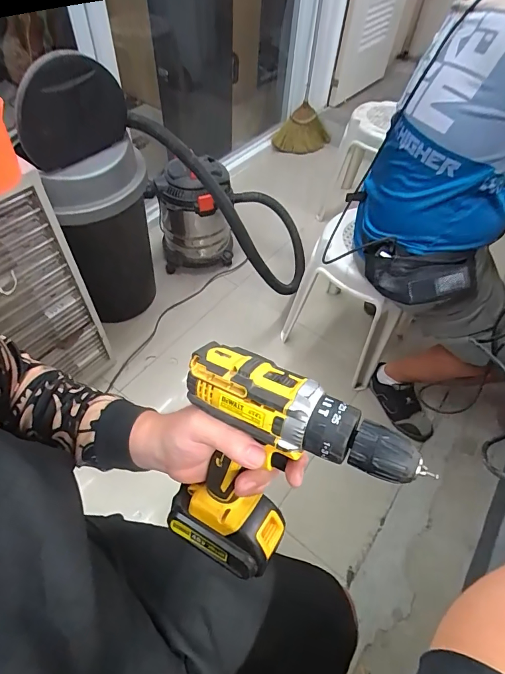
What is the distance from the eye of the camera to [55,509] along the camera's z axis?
0.920 ft

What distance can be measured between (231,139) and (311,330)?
5.102 ft

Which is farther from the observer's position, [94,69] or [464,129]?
[94,69]

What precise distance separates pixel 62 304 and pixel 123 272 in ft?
1.013

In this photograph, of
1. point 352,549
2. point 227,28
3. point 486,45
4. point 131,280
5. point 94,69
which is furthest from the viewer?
point 227,28

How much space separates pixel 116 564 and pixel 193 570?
9.4 centimetres

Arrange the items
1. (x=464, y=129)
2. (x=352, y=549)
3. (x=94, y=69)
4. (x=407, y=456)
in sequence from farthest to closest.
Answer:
(x=352, y=549) → (x=94, y=69) → (x=464, y=129) → (x=407, y=456)

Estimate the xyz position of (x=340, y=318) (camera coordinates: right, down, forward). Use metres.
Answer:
(0.304, -0.065, 1.349)

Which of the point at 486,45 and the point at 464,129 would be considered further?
the point at 464,129

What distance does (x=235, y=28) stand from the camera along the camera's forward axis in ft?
6.363

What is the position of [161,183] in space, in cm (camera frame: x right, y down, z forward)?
(-32.0, -53.9, 137.8)

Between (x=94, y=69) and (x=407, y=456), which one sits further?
(x=94, y=69)

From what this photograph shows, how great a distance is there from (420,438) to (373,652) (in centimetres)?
55.5

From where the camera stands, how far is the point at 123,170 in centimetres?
107.6

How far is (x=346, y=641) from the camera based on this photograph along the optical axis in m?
0.546

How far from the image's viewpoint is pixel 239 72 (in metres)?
2.151

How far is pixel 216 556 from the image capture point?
1.255 feet

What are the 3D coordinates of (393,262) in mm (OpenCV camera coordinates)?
(297, -156, 822)

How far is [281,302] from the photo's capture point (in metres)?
1.442

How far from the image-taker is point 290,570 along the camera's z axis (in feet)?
1.943

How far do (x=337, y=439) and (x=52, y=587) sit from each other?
0.727ft

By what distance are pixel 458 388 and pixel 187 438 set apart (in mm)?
1022

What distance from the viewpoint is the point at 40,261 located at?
2.942 feet
